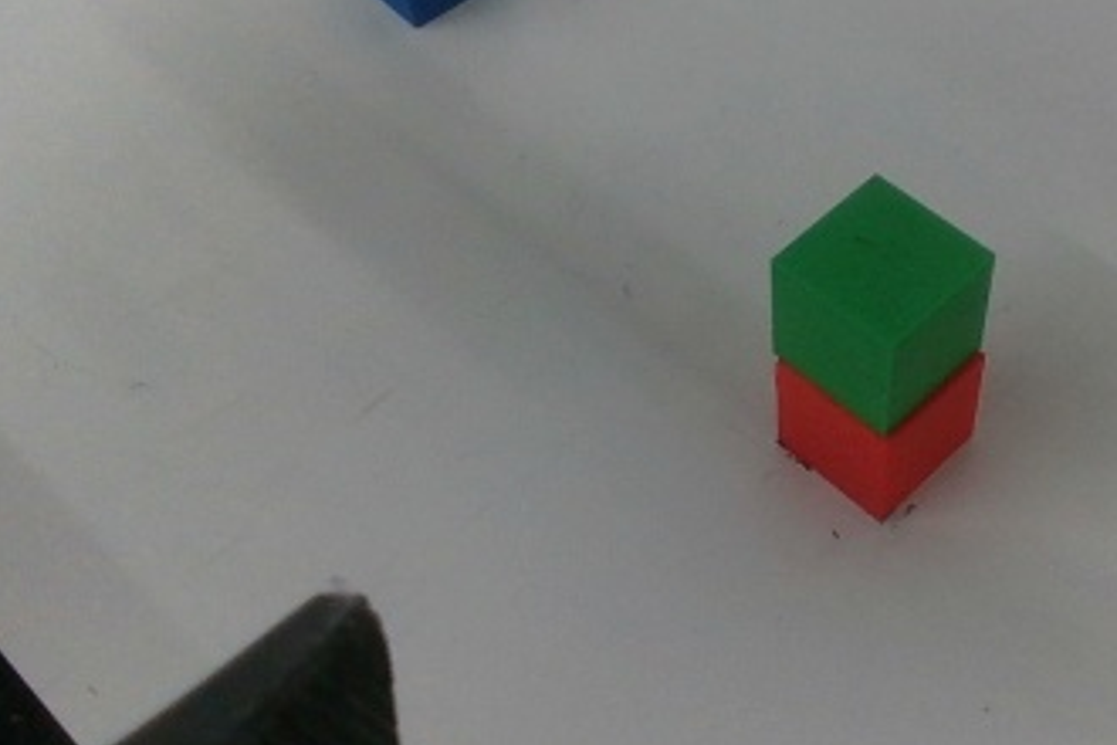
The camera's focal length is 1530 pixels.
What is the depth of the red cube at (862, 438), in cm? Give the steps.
Real size ~ 6.6 cm
Edges: (778, 442), (968, 435)
Size in pixels = sqrt((968 - 778)**2 + (442 - 435)**2) = 190 px
Distance from the camera = focal length * real size / size in pixels = 1530 * 6.6 / 190 = 53.1 cm
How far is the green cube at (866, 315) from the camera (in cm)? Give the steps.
Real size ~ 6.5 cm
Edges: (815, 381), (940, 220)
Size in pixels = sqrt((940 - 815)**2 + (381 - 220)**2) = 204 px
Distance from the camera = focal length * real size / size in pixels = 1530 * 6.5 / 204 = 48.8 cm
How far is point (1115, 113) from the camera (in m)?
0.64
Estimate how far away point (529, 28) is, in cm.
66.7
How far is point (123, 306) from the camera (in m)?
0.59
